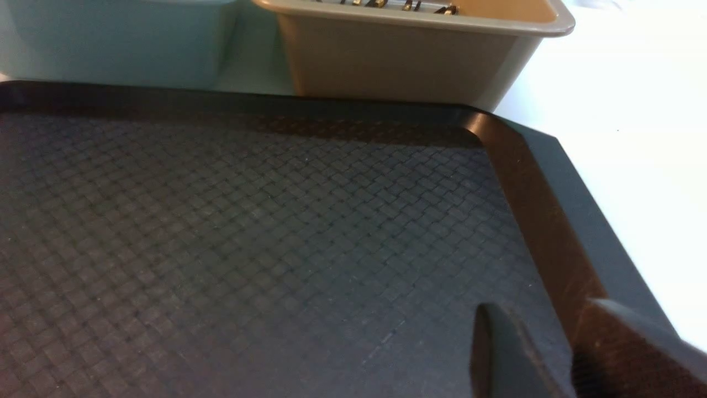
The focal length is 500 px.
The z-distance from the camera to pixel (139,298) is 245 mm.
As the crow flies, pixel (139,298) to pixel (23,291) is 55 mm.
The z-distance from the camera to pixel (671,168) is 362 mm.
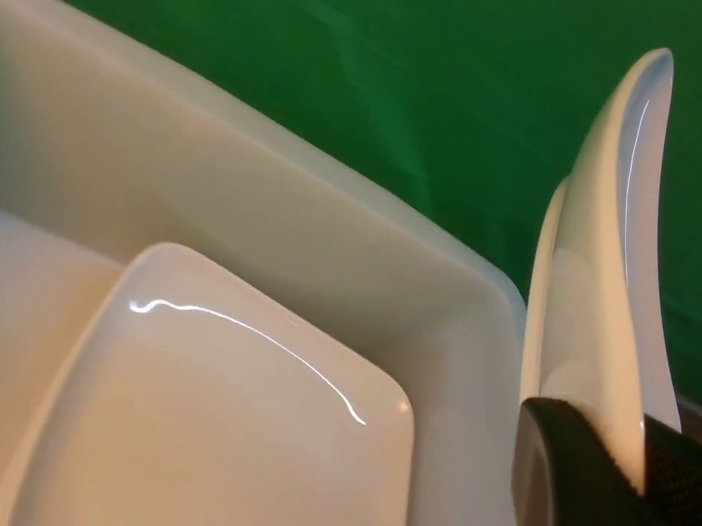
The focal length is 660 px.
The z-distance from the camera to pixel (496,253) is 495 mm.
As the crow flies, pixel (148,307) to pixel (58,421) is 82 mm.
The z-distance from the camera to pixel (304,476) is 408 mm.
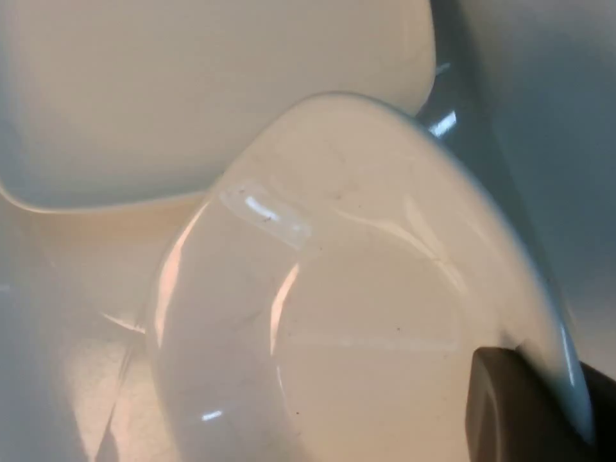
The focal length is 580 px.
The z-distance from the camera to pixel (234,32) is 300 mm.
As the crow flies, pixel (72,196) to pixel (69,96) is 54 mm.
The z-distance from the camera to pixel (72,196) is 295 mm.
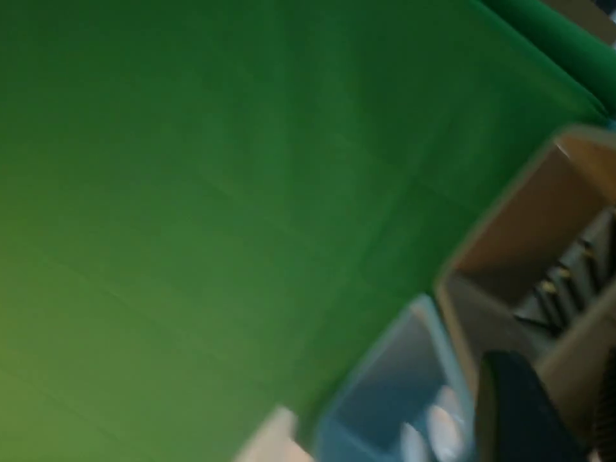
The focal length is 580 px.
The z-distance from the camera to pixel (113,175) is 667 mm.
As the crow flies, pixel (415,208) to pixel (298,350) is 227 mm.
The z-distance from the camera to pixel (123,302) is 714 mm.
